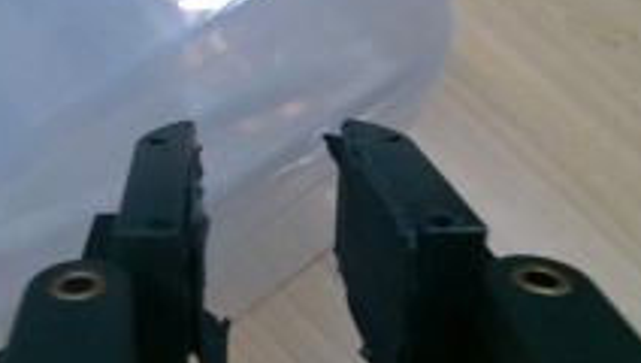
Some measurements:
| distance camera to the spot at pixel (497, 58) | 0.325 m |
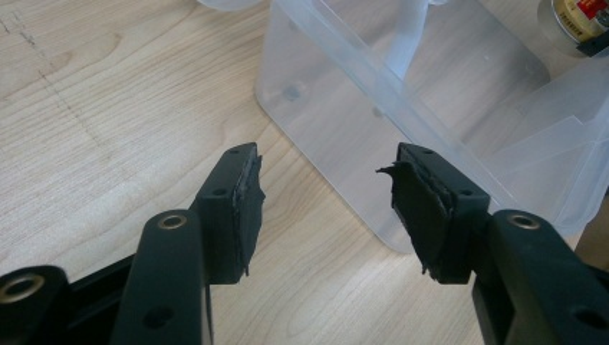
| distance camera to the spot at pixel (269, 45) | 0.179 m |
